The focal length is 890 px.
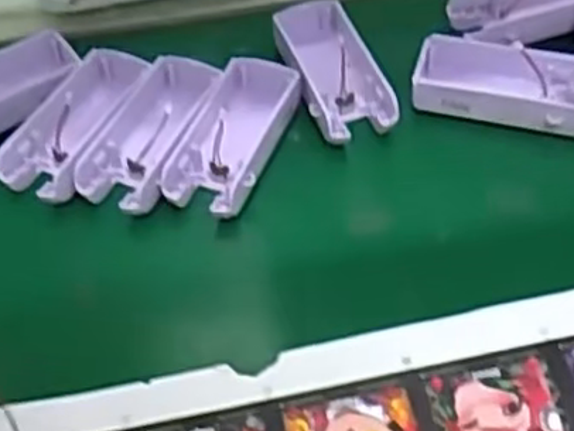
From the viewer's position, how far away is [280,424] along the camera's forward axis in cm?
40.9

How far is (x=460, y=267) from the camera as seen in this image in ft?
1.649

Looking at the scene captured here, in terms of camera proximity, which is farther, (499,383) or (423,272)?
(423,272)

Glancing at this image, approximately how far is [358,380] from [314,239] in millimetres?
108

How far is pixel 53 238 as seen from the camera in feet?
1.734

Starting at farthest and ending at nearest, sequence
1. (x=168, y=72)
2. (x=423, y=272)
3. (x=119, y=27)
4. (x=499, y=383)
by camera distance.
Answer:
(x=119, y=27)
(x=168, y=72)
(x=423, y=272)
(x=499, y=383)

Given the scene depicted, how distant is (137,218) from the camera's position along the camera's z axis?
50.8 centimetres

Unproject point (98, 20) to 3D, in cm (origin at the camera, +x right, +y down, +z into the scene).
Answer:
(-13.1, -13.5, 61.5)

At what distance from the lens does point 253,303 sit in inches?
20.03

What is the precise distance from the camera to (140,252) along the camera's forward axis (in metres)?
0.513

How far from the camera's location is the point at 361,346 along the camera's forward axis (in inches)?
16.95

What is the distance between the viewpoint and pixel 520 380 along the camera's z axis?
0.412m

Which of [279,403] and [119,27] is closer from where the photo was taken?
[279,403]

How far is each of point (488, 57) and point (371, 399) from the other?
242mm

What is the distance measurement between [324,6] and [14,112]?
8.18 inches

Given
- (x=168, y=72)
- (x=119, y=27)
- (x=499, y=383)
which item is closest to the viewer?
(x=499, y=383)

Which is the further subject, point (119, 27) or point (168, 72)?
point (119, 27)

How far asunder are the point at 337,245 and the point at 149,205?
10.8cm

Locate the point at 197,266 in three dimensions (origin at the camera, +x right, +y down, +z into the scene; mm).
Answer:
(-51, 29, 508)

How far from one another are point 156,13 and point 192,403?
0.313m

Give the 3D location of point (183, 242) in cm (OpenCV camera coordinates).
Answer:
(-5.9, 1.5, 50.9)

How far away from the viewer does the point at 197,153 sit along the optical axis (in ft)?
1.692

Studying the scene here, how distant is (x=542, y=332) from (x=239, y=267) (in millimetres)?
171
